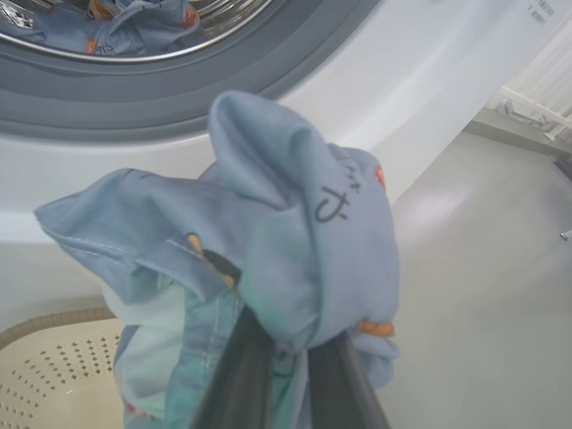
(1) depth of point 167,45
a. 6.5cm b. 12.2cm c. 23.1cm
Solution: c.
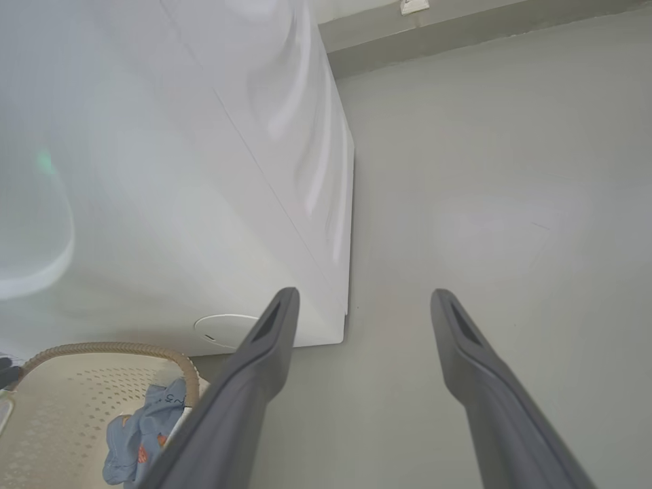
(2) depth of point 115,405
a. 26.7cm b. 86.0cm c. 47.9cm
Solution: c.
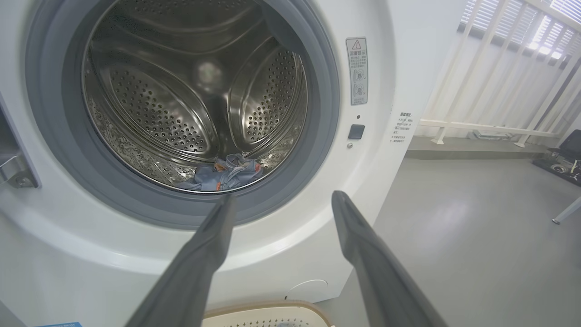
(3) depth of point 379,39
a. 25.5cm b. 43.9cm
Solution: a.
